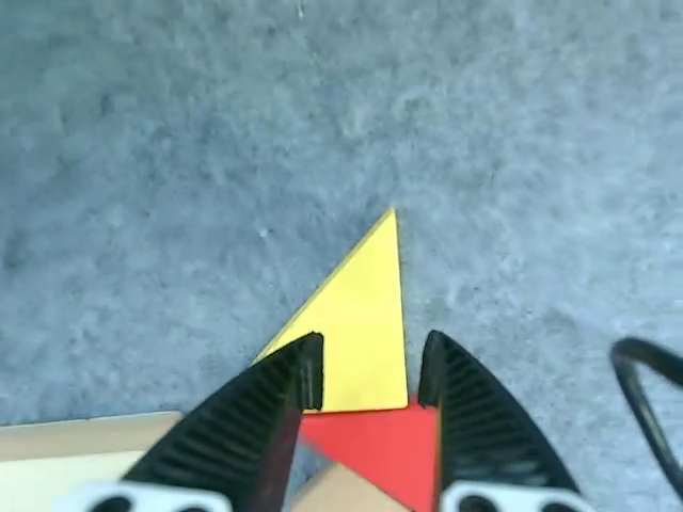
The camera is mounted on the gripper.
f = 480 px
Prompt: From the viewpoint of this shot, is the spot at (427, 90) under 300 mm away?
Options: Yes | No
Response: Yes

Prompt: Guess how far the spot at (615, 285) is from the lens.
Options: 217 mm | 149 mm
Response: 149 mm

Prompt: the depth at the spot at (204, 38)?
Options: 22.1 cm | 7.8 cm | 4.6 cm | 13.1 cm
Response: 13.1 cm

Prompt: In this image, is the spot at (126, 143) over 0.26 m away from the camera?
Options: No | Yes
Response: No

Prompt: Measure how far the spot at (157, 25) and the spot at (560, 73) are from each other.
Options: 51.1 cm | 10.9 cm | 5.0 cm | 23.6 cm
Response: 10.9 cm

